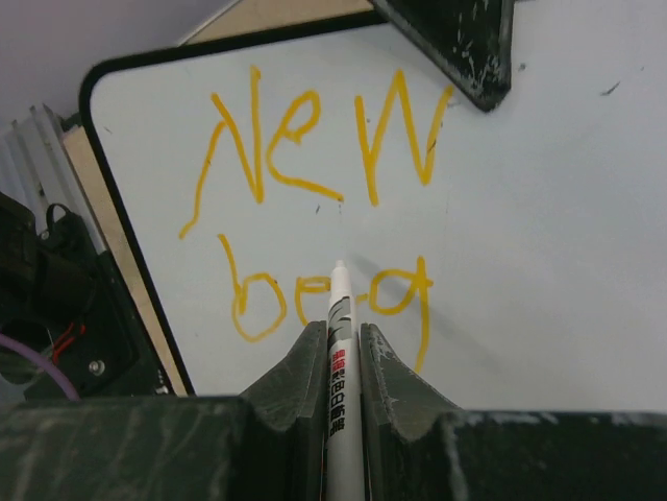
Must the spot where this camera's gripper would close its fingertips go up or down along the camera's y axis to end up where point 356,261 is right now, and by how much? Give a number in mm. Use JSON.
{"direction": "up", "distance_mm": 23}

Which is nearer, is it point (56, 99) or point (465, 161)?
point (465, 161)

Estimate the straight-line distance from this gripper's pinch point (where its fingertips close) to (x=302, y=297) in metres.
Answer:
0.07

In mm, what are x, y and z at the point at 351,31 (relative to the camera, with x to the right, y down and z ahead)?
(6, -76, 158)

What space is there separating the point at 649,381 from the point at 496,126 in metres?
0.13

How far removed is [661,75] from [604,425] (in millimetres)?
155

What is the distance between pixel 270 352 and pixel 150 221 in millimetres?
88

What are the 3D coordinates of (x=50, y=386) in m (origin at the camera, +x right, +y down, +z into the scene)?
(-0.260, 0.125, 0.421)

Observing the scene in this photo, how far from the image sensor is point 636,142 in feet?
0.49

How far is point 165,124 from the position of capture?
0.19 m

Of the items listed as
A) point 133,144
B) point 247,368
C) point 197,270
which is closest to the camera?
point 133,144

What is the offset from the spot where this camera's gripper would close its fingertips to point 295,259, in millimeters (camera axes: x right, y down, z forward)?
(-22, -24, 59)

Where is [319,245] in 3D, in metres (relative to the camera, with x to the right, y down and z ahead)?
(-0.006, -0.002, 0.201)

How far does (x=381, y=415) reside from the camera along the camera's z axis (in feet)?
0.24

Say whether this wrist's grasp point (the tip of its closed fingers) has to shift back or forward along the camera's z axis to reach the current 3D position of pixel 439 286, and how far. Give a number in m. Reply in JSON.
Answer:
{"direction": "forward", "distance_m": 0.047}

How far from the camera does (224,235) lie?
21.1 cm

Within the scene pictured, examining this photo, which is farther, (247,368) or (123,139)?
(247,368)

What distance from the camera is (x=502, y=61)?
144mm

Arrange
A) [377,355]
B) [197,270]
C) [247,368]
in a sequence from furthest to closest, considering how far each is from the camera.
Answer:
[247,368] > [197,270] > [377,355]

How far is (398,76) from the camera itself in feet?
0.53

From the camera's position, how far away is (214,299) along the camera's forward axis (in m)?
0.23

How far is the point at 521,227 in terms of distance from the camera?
17.3cm

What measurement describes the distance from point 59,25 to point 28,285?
345 mm

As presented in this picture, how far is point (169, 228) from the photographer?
0.22 metres

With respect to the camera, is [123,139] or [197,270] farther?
[197,270]

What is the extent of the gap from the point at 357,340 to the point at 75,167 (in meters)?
0.52

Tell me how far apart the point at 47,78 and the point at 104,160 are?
0.47 metres
